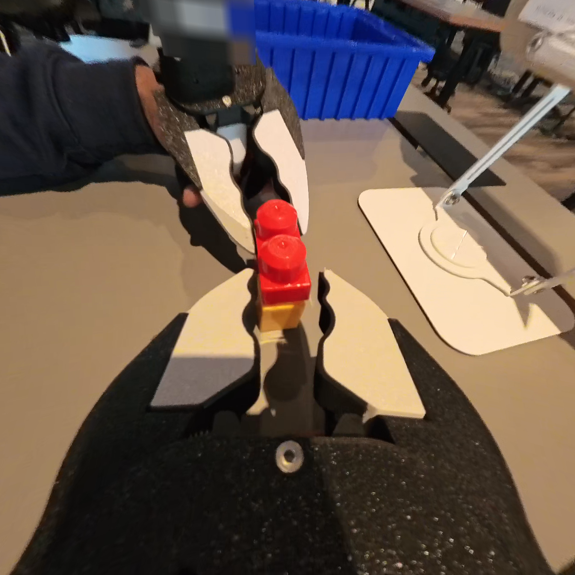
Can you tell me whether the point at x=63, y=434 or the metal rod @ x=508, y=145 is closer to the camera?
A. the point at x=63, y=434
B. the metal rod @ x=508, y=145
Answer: A.
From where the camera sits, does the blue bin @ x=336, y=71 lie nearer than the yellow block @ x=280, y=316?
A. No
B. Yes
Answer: A.
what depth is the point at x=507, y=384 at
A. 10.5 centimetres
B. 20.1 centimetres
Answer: B.
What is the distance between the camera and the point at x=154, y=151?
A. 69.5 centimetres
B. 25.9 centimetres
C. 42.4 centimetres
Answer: B.
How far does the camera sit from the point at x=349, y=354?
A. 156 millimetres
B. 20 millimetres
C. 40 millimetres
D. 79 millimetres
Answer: D.
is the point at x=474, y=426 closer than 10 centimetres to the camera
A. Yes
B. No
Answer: A.
